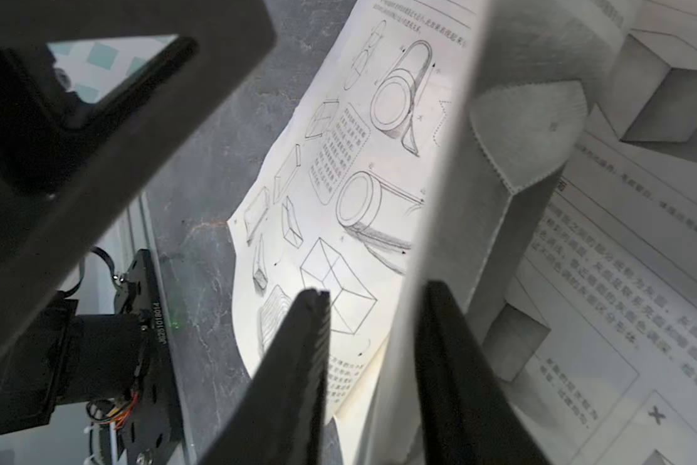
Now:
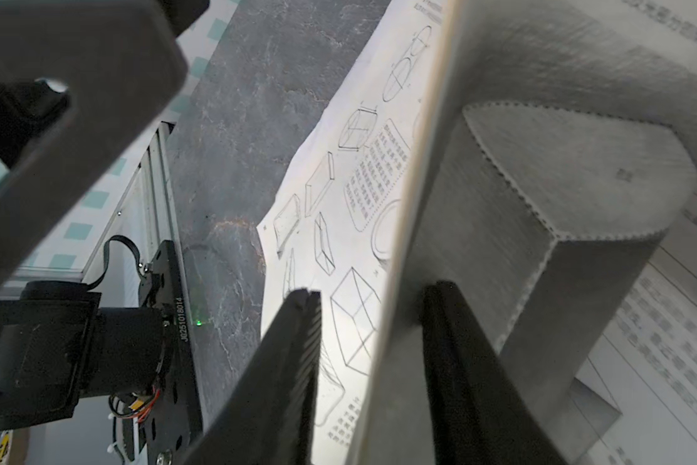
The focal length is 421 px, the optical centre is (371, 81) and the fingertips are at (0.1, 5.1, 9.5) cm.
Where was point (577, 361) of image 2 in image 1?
[505, 283]
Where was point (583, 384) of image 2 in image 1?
[517, 309]
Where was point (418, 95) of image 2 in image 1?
[374, 79]
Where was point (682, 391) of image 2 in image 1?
[595, 302]
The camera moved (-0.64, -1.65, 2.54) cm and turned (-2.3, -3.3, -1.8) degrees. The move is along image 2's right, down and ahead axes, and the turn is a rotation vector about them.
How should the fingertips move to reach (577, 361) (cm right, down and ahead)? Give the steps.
Match in image 1: (505, 283)
Lens distortion: small
Without the rotation = (505, 283) rotated by (2.3, 3.3, 1.8) degrees = (523, 271)
Parallax in y = 271 − 361 = -90 px
Pixels from centre = 271 − 81 = 190 px
Depth = (focal length × move down − pixels from centre × move ahead) / parallax = (421 × (-1.65) − 190 × 2.54) / (-90) = (-694.65 − 482.6) / (-90) = -1177.25 / (-90) = 13.1 cm
Right of the camera ≈ 6.4 cm
Down from the camera ≈ 8.1 cm
From the fingertips = (right, down, depth) − fingertips = (6.4, 8.1, 13.1) − (0.1, 5.1, 9.5) = (6.3, 3.0, 3.6) cm
Is that point where the fingertips would close? no
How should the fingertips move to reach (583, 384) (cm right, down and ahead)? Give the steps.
Match in image 1: (517, 309)
Lens distortion: small
Without the rotation = (517, 309) rotated by (2.3, 3.3, 1.8) degrees = (534, 297)
Parallax in y = 297 − 384 = -87 px
Pixels from centre = 297 − 81 = 216 px
Depth = (focal length × move down − pixels from centre × move ahead) / parallax = (421 × (-1.65) − 216 × 2.54) / (-87) = (-694.65 − 548.64) / (-87) = -1243.29 / (-87) = 14.3 cm
Right of the camera ≈ 7.2 cm
Down from the camera ≈ 9.6 cm
From the fingertips = (right, down, depth) − fingertips = (7.2, 9.6, 14.3) − (0.1, 5.1, 9.5) = (7.1, 4.5, 4.8) cm
Is that point where the fingertips would close? no
